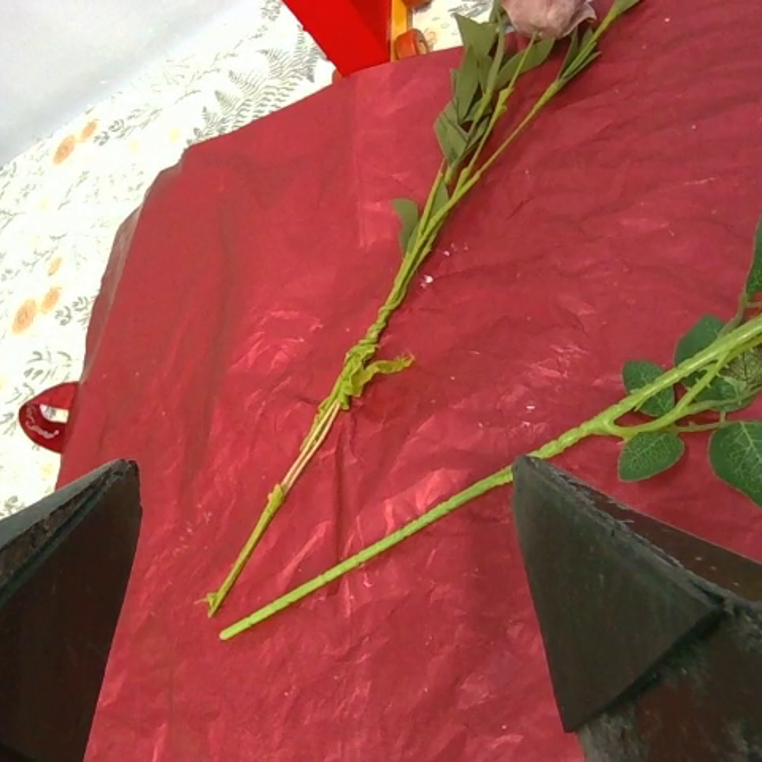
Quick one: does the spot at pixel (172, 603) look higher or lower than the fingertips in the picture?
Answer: In the picture, the spot at pixel (172, 603) appears lower than the fingertips.
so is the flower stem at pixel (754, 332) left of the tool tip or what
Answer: nope
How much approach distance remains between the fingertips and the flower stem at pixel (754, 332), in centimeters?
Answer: Estimated 9.3 centimeters.
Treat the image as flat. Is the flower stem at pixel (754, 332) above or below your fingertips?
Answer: The flower stem at pixel (754, 332) appears above the fingertips in the image.
